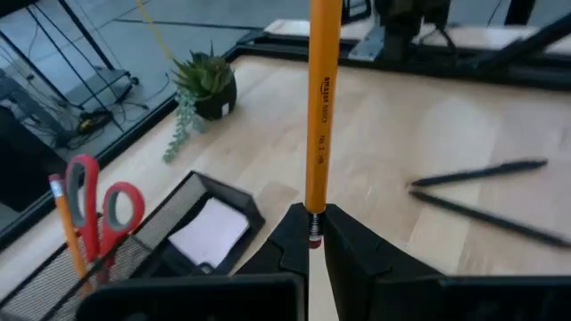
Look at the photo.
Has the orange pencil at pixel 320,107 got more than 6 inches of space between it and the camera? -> no
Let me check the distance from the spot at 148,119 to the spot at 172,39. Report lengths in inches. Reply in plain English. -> Straight-line distance, the spot at 148,119 to the spot at 172,39: 130.1 inches.
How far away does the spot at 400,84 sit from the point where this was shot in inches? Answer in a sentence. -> The distance from the camera to the spot at 400,84 is 18.3 inches.
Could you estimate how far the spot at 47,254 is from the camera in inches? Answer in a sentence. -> Along the camera's viewing axis, the spot at 47,254 is 15.4 inches out.
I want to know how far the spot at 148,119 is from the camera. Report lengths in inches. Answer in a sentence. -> From where the picture was taken, the spot at 148,119 is about 21.5 inches away.
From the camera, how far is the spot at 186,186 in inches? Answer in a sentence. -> From where the picture was taken, the spot at 186,186 is about 14.0 inches away.
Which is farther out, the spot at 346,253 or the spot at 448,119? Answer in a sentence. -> Given the spot at 346,253 and the spot at 448,119, the farther one from the lens is the spot at 448,119.
